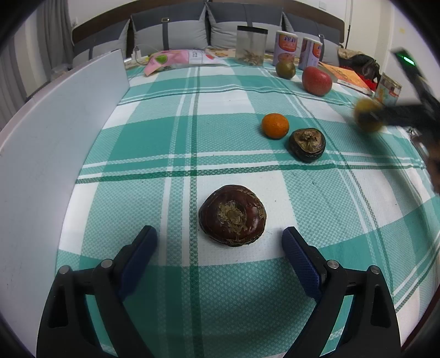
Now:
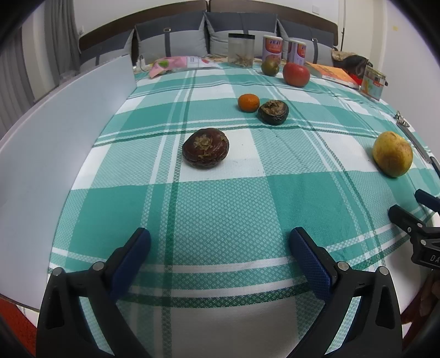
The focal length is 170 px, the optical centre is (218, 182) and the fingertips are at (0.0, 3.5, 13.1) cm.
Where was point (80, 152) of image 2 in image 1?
[64, 187]
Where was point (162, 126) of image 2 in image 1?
[163, 159]
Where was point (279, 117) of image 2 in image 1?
[316, 155]
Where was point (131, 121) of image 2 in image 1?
[122, 143]
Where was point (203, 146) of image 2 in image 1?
[233, 226]
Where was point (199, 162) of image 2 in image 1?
[227, 244]
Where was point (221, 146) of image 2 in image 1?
[257, 224]
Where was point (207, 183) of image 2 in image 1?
[236, 268]
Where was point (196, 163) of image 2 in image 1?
[221, 243]
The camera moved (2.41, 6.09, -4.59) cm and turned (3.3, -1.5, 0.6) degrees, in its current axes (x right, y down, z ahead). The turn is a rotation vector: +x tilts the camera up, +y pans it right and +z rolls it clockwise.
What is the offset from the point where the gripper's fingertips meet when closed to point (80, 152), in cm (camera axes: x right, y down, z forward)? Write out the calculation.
In image 1: (64, 187)
Lens distortion: too large to triangulate
Estimated depth ≈ 16.8 cm
Right of the camera ≈ -18.2 cm
Down from the camera ≈ -4.0 cm
From the fingertips = (right, down, depth) − fingertips = (-18.2, -4.0, 16.8) − (0.0, 3.5, 13.1) = (-18.2, -7.5, 3.7) cm
Between the fingers? no
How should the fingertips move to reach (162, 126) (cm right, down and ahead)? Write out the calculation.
In image 1: (163, 159)
Lens distortion: too large to triangulate
Estimated depth ≈ 20.6 cm
Right of the camera ≈ -7.3 cm
Down from the camera ≈ -7.3 cm
From the fingertips = (right, down, depth) − fingertips = (-7.3, -7.3, 20.6) − (0.0, 3.5, 13.1) = (-7.3, -10.8, 7.5) cm
Between the fingers? no
